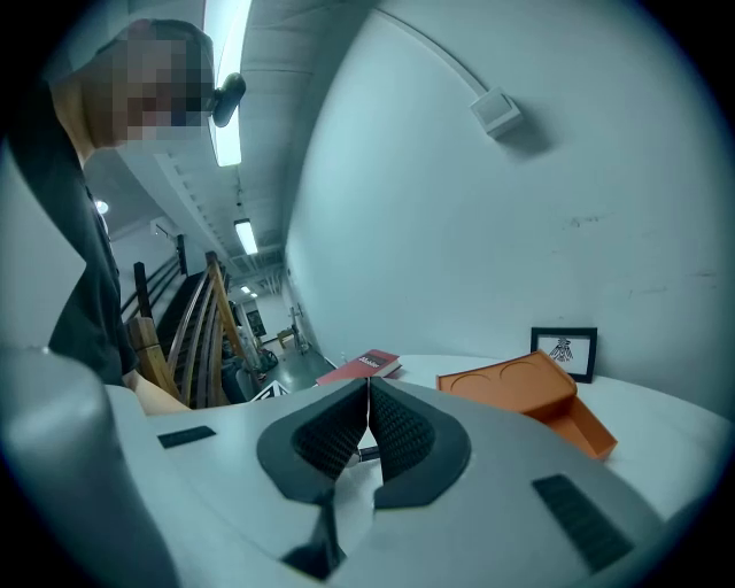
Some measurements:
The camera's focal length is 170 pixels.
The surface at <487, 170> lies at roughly 30 cm from the camera.
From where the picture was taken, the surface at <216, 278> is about 221 cm away.
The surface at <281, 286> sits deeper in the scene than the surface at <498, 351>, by 380 cm.
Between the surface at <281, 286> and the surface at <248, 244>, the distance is 194 cm.
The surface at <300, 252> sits 206 cm from the camera.
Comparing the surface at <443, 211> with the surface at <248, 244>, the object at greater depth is the surface at <248, 244>.
